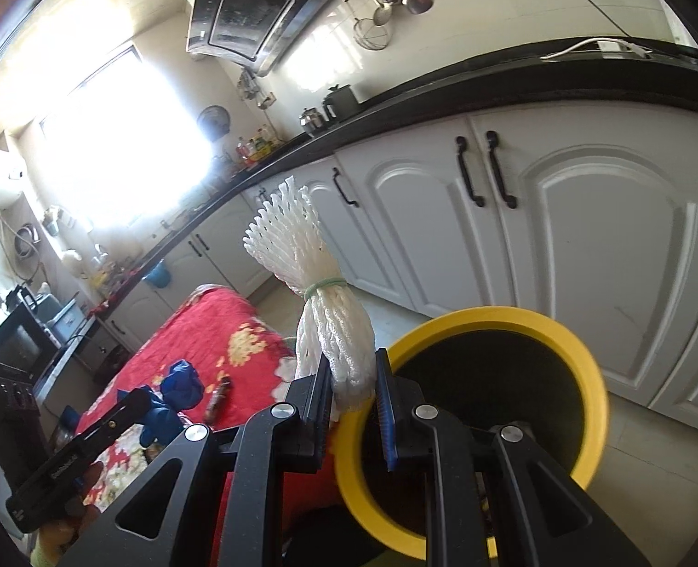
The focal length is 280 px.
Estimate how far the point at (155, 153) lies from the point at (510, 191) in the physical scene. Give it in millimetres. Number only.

2429

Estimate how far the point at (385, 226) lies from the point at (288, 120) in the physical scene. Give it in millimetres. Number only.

1471

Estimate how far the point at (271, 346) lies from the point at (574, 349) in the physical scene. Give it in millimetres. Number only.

358

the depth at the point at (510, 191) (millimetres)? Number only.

365

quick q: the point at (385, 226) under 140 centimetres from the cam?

yes

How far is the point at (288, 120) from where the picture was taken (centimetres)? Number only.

169.6

